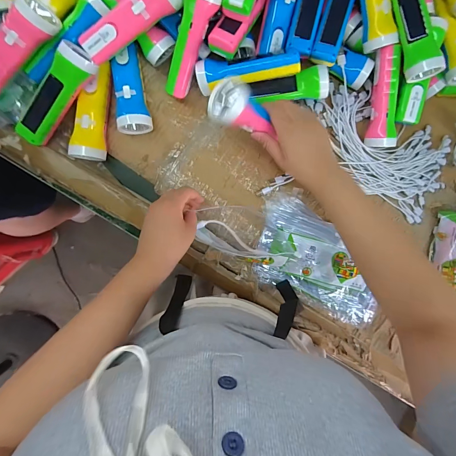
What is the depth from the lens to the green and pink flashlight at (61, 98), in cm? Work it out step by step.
Edge pixels: (82, 49), (32, 144)
Physical size across the view ≈ 16.0 cm
Apparent size = √((82 - 32)² + (144 - 49)²) = 107 px
Focal length ≈ 290 px
Distance = focal length · physical size / apparent size = 290 · 16.0 / 107 = 43.4 cm
